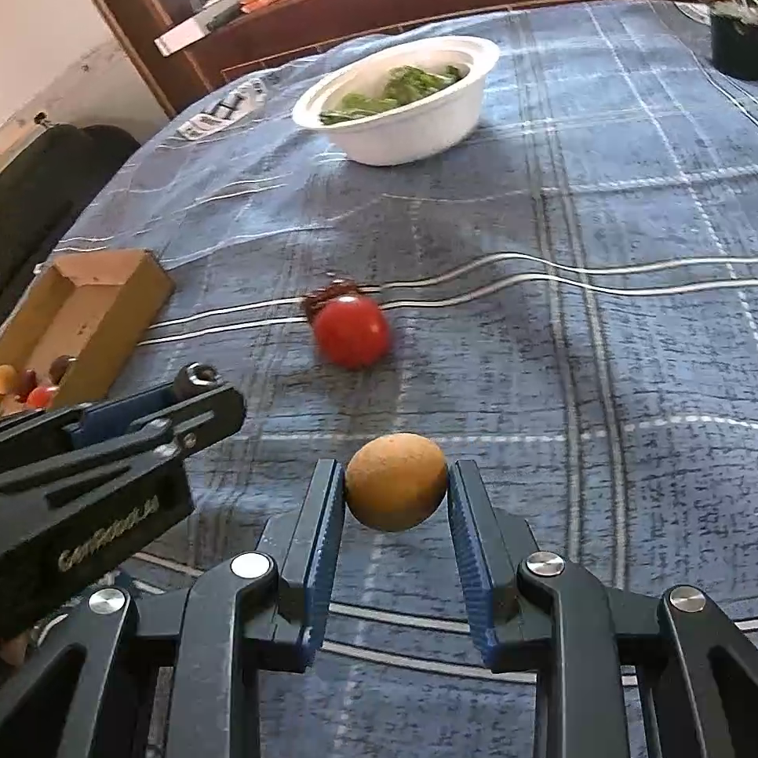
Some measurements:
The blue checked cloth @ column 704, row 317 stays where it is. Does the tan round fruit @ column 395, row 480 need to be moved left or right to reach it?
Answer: Right
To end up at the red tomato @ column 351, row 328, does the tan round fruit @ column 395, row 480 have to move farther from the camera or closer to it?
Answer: Farther
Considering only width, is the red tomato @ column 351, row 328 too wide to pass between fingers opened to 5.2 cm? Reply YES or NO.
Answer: NO
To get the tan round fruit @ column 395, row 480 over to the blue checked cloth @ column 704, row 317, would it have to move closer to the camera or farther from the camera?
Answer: Farther
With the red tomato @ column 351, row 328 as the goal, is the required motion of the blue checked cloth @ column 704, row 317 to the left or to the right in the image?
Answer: Left
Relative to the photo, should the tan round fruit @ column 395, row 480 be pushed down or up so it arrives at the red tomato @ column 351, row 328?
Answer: Up
